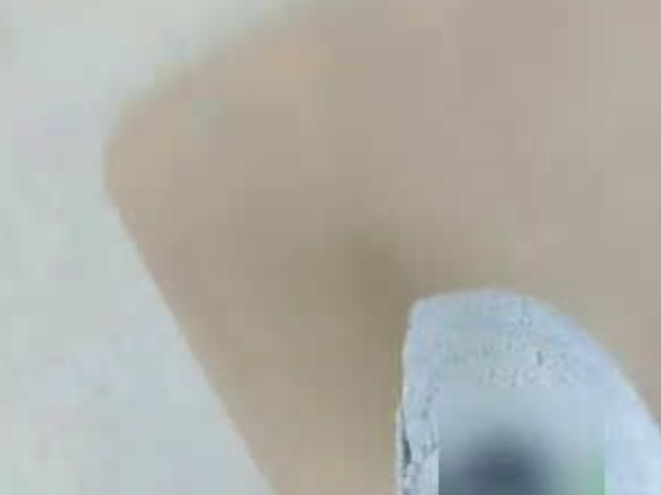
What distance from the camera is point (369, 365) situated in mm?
401

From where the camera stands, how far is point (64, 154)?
125.3 centimetres

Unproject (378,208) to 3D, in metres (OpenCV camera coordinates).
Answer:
(0.023, -0.019, 0.386)

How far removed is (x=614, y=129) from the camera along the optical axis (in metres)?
0.378

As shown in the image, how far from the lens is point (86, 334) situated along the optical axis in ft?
4.309

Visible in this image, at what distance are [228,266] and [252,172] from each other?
0.047 meters

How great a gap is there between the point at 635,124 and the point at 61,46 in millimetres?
1054

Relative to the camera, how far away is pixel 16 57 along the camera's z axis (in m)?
1.225

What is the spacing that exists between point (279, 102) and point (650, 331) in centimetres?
22.1

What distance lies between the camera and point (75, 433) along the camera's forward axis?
1.341 metres

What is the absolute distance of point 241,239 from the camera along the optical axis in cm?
38.9

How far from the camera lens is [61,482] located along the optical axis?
1.356 metres

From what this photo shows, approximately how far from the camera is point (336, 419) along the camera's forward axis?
0.406 meters

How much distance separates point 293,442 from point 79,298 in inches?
38.46

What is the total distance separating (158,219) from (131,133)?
0.043 m

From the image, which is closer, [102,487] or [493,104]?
[493,104]

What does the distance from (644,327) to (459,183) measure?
12.4cm

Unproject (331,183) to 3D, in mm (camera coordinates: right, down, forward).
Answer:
(0, -30, 384)

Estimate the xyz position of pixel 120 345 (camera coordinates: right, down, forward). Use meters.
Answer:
(-0.351, 0.158, 1.319)

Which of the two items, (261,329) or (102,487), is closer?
(261,329)
